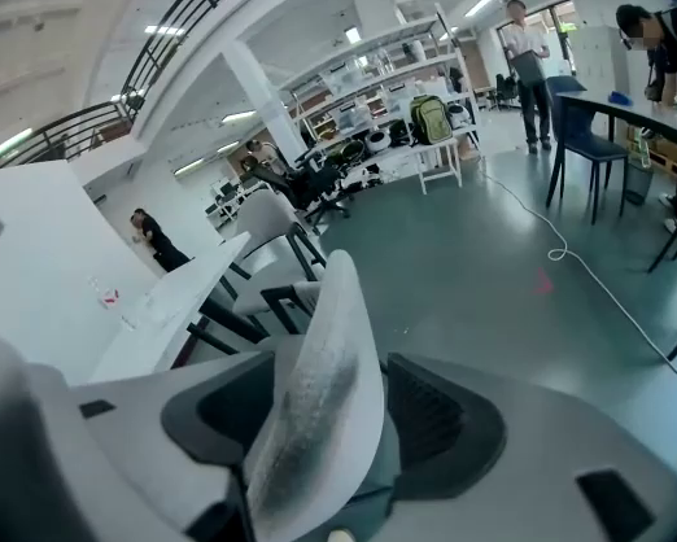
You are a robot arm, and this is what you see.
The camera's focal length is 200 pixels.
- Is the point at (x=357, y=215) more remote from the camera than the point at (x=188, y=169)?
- No
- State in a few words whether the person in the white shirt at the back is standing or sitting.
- standing upright
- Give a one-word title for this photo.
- Workspace
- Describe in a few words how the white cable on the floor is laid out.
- long curve with a small loop
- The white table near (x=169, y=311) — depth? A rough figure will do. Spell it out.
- Forty centimetres
